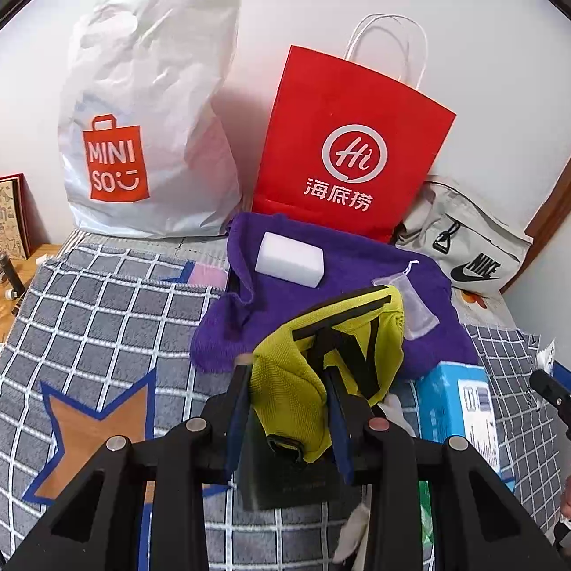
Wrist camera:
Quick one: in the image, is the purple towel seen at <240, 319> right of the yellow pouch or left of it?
left
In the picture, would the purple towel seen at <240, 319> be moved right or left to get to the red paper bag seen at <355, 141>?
right
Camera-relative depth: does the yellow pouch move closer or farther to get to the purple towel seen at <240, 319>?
farther
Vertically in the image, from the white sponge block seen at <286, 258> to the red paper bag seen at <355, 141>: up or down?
up
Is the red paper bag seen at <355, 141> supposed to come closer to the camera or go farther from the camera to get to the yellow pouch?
closer
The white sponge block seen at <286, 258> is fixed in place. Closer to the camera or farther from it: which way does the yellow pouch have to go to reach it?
farther
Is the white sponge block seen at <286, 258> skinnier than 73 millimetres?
yes
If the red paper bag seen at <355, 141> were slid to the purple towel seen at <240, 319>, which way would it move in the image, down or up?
down
